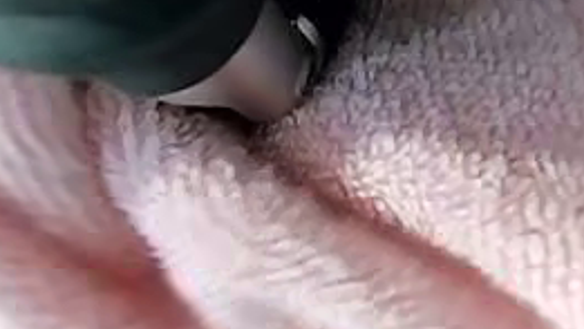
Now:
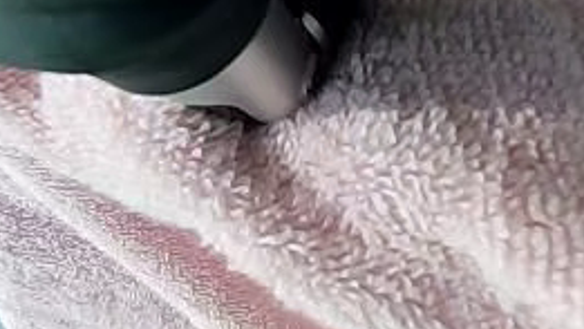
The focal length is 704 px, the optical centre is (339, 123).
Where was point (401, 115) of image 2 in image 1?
moved
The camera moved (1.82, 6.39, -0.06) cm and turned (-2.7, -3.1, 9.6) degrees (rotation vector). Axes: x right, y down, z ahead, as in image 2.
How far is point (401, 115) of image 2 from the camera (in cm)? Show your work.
Match in image 1: it moved, so can't triangulate
Depth by eye: about 9.0 cm
